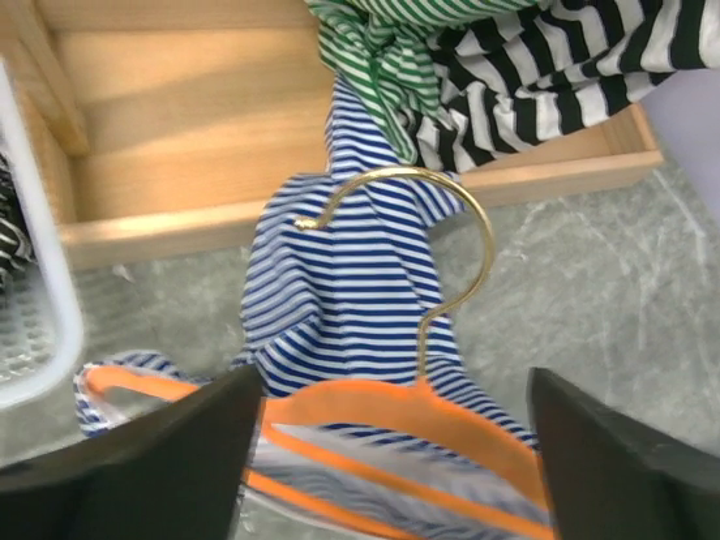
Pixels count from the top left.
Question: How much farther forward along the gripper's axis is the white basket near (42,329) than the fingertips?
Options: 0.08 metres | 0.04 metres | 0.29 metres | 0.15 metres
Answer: 0.15 metres

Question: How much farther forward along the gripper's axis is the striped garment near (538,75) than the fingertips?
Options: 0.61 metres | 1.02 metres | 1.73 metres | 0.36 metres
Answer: 0.36 metres

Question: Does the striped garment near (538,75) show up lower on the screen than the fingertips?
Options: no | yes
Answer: no

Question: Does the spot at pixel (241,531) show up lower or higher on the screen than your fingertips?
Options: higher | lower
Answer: lower

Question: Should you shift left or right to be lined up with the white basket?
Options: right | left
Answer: left

